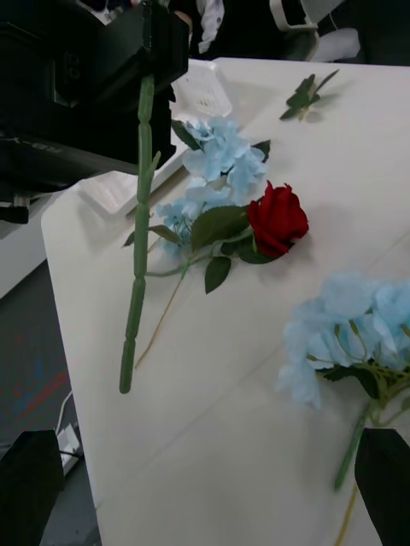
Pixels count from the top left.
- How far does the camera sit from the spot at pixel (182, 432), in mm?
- Its depth is about 368 mm.
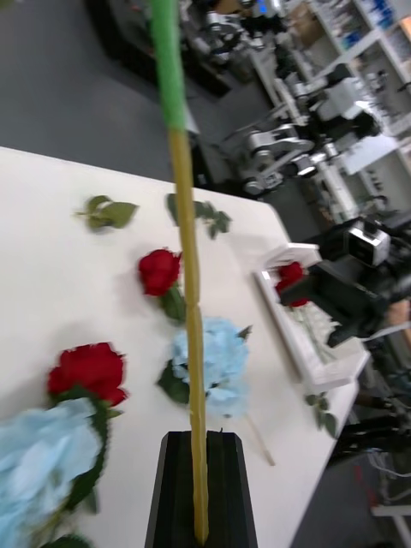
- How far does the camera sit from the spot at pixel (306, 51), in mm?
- Its depth is about 6029 mm.
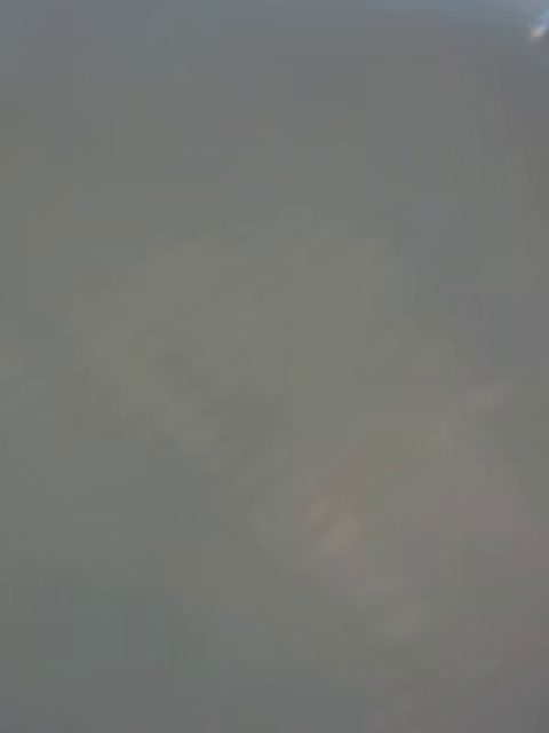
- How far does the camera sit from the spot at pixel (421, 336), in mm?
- Its depth is about 311 mm.
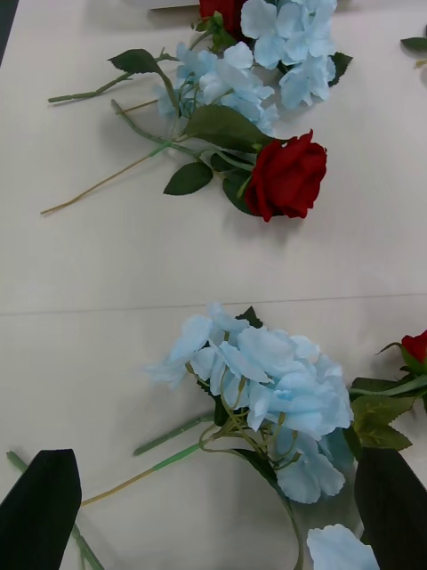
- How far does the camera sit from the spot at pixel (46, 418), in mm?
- Its depth is about 315 mm.
